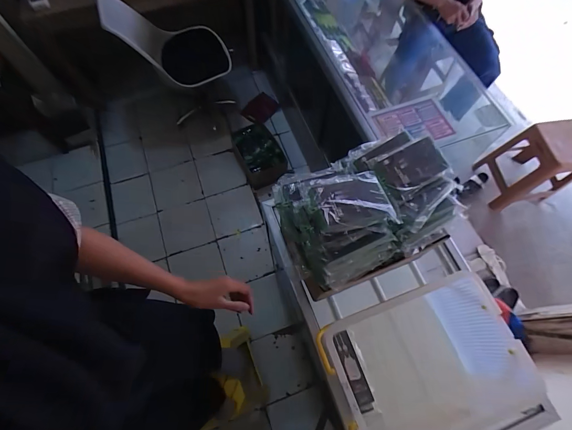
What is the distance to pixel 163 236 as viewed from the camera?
173.2cm

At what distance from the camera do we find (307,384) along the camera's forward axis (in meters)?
1.45

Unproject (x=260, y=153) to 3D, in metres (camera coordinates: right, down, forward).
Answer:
(-0.151, -0.359, 1.726)

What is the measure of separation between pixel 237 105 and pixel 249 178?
0.57 m

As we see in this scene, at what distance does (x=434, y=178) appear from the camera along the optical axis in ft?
2.18

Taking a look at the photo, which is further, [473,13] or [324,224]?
[473,13]

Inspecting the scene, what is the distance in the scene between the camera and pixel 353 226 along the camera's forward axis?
22.77 inches

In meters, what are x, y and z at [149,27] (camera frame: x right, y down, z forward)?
(-0.686, -0.945, 1.494)

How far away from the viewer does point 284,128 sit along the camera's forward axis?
1995mm

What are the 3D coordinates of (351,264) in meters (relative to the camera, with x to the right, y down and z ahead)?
(0.134, 0.100, 0.604)

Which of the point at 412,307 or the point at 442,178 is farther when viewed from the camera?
the point at 412,307

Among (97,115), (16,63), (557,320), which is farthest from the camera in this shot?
(97,115)

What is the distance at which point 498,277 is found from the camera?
5.310ft

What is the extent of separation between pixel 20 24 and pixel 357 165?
182.6 cm

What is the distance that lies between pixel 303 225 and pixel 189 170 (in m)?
1.44

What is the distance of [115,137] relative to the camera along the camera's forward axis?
1.81m

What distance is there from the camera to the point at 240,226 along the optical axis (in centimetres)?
174.8

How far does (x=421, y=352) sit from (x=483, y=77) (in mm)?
1609

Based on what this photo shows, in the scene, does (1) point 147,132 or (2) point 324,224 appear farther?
(1) point 147,132

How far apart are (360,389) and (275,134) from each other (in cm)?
162.3

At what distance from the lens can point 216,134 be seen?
1928 millimetres

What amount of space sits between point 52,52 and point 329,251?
1.85 meters

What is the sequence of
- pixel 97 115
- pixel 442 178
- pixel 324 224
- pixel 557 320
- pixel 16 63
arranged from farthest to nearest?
pixel 97 115
pixel 16 63
pixel 557 320
pixel 442 178
pixel 324 224
